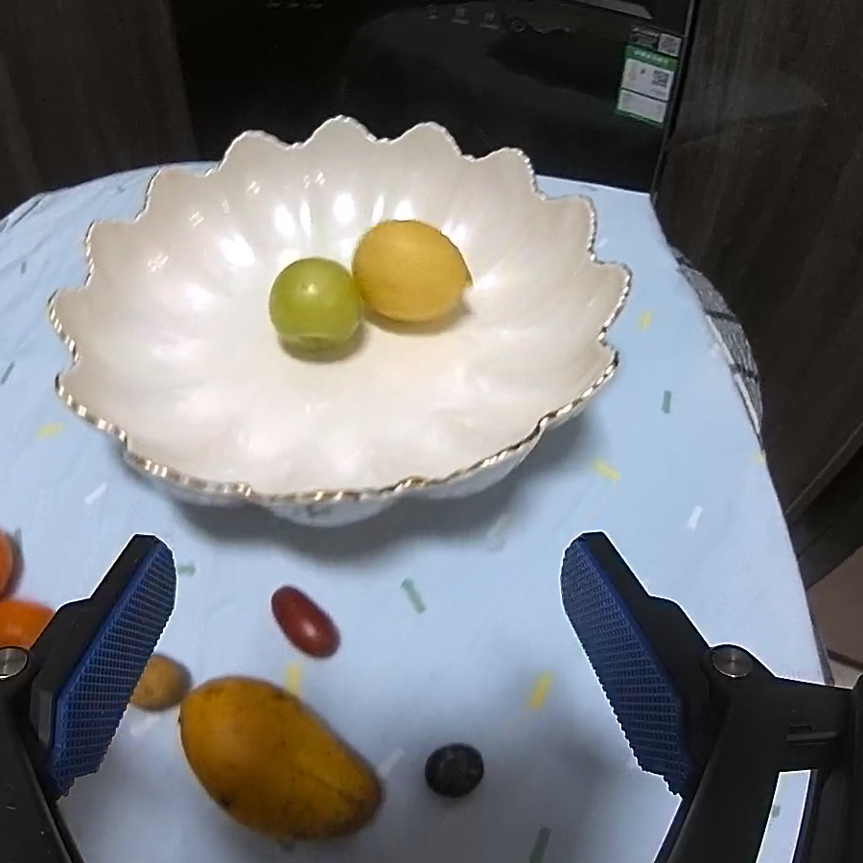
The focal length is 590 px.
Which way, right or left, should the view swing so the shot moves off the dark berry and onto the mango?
Left

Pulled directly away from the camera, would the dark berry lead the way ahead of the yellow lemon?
No

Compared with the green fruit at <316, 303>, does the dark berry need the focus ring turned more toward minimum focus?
Yes

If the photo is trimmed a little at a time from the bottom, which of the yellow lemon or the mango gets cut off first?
The mango

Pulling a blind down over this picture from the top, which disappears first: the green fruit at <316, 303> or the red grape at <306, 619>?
The green fruit

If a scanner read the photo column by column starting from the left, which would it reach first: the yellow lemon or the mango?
The mango

